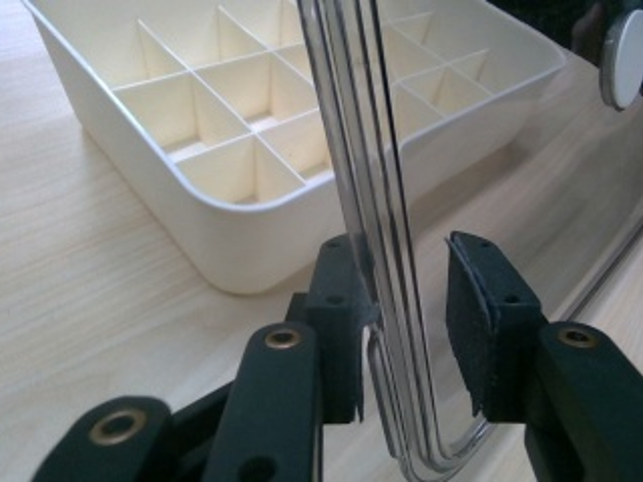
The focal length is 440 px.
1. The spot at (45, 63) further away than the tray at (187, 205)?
yes
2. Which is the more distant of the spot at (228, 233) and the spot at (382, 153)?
The spot at (228, 233).
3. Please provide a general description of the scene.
A cream-coloured container divided into square compartments rests on a pale, wood-patterned surface. In front of it, a clear object with several thin, parallel edges stands between the dark jaws of a gripper. A round white item is partly visible at the upper right.
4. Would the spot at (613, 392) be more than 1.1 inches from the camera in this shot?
yes
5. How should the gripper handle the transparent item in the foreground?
It should close slowly and apply gentle, even pressure to avoid scratching or cracking the item.
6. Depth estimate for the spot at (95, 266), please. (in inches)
9 inches or so.
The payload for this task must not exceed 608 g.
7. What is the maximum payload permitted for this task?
608 g
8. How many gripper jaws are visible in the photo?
Two gripper jaws are visible.
